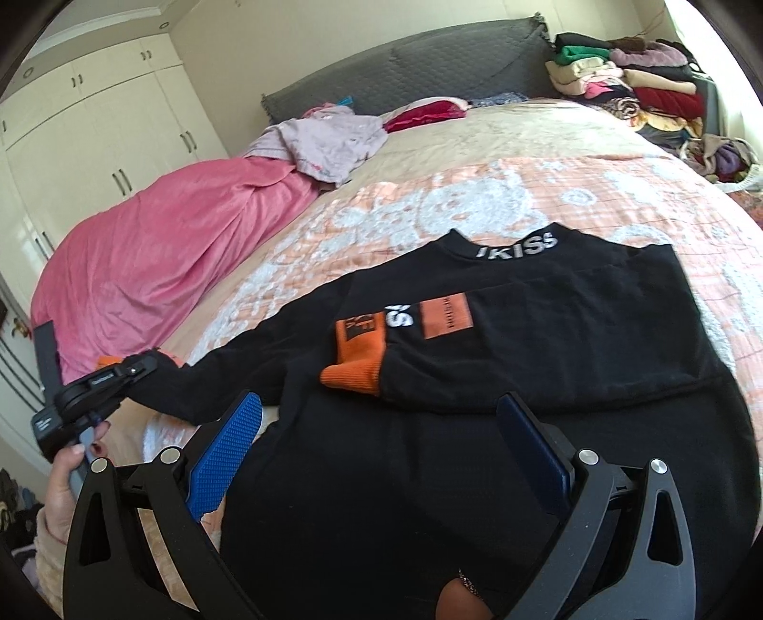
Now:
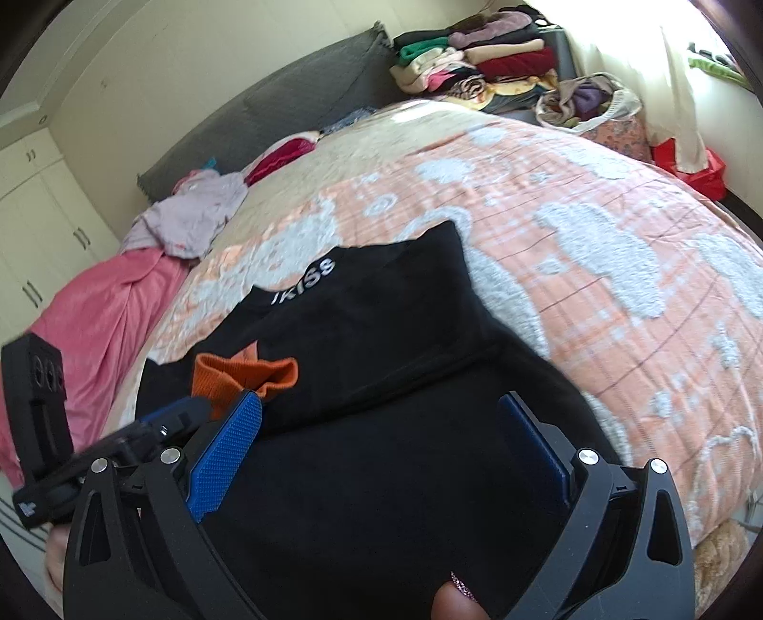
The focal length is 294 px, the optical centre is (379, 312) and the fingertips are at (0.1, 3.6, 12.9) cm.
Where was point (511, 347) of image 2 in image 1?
[730, 383]
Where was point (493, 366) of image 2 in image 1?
[712, 395]
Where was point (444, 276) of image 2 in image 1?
[681, 299]
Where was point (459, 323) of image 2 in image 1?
[697, 348]
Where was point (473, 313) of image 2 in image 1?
[706, 343]
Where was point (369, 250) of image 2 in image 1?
[594, 240]
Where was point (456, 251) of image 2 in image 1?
[683, 277]
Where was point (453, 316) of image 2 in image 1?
[692, 340]
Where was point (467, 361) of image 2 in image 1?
[701, 384]
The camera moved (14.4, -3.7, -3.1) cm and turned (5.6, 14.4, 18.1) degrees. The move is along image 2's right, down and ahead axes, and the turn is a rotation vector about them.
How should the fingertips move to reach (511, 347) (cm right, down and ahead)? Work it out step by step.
Same point in image 1: (730, 383)
Lens distortion: too large to triangulate
Depth ≈ 17.1 cm
Right of the camera ≈ 8.3 cm
Down from the camera ≈ 2.2 cm
From the fingertips = (right, down, depth) - fingertips = (8.3, 2.2, 17.1) - (0.1, 3.6, 12.9) = (8.2, -1.4, 4.2) cm
Between the fingers? no
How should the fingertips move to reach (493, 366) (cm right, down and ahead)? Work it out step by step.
Same point in image 1: (712, 395)
Lens distortion: too large to triangulate
Depth ≈ 17.7 cm
Right of the camera ≈ 7.4 cm
Down from the camera ≈ 3.5 cm
From the fingertips = (right, down, depth) - fingertips = (7.4, 3.5, 17.7) - (0.1, 3.6, 12.9) = (7.3, -0.1, 4.8) cm
Between the fingers? no
